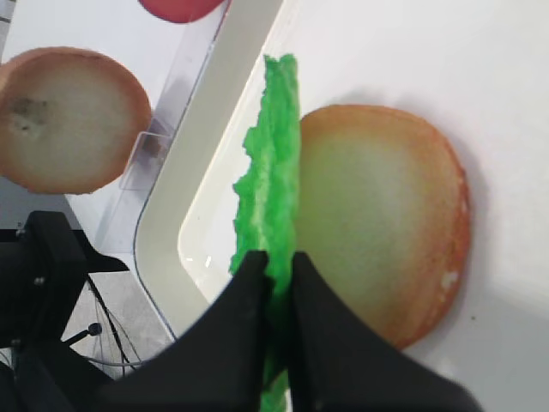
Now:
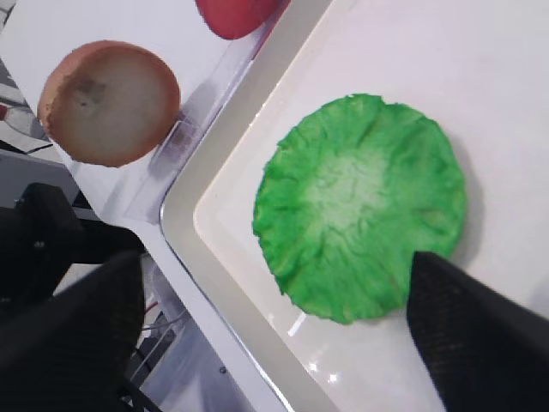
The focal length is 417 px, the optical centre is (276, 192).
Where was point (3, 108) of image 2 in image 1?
hidden
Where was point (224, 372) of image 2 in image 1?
hidden
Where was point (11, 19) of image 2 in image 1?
[5, 40]
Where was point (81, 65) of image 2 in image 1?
[9, 83]
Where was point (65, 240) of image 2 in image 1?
[66, 273]
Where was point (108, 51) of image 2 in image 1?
[40, 61]
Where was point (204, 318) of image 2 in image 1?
hidden
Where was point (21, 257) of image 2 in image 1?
[22, 296]
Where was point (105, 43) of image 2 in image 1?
[36, 52]
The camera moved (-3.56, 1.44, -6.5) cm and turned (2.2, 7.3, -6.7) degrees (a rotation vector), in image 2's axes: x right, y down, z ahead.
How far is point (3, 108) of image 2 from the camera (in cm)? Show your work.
Same point in image 1: hidden, so can't triangulate
Depth by eye: about 93.1 cm
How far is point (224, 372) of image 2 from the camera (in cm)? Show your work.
Same point in image 1: hidden, so can't triangulate
Depth by eye: about 55.7 cm
